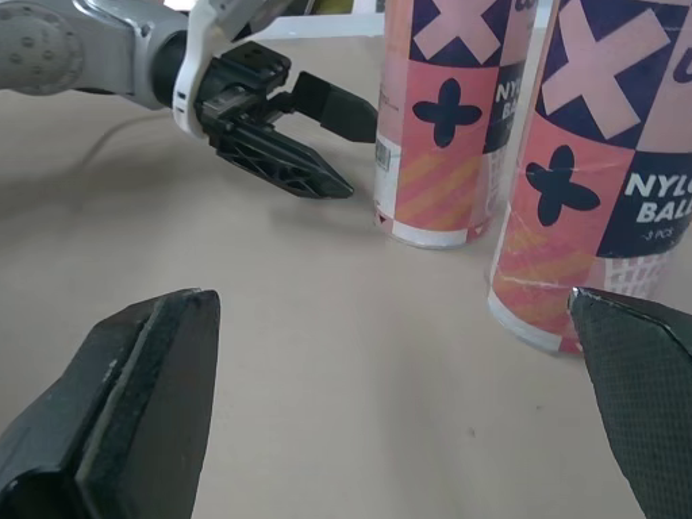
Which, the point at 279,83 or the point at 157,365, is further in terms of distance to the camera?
the point at 279,83

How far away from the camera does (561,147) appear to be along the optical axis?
0.177 m

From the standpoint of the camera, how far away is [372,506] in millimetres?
166

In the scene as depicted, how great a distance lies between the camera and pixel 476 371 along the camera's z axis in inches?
8.32

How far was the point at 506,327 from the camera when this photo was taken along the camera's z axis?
9.10 inches

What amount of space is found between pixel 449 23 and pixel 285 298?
0.444 ft

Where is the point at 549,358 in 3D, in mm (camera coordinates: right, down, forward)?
(84, 41, 218)

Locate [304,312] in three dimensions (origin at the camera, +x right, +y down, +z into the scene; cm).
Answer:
(-1.8, 2.3, 23.4)

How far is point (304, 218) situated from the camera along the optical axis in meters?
0.294

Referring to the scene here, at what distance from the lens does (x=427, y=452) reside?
0.596 feet

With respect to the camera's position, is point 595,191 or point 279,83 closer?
point 595,191

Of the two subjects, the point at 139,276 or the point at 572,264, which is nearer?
the point at 572,264

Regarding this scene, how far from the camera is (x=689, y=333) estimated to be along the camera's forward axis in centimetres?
7.3

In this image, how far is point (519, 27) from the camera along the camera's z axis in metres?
0.218

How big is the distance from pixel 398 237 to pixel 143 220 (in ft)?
0.454

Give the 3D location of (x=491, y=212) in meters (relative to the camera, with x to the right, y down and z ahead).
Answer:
(0.077, -0.025, 0.282)

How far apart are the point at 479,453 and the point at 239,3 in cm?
23.2

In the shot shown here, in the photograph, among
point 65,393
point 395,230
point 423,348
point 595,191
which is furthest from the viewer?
point 395,230

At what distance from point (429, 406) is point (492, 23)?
0.498ft

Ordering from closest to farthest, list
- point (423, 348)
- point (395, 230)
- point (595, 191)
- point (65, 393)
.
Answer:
point (65, 393), point (595, 191), point (423, 348), point (395, 230)

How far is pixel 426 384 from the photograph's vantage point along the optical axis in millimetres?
206

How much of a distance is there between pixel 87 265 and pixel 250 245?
8.0cm
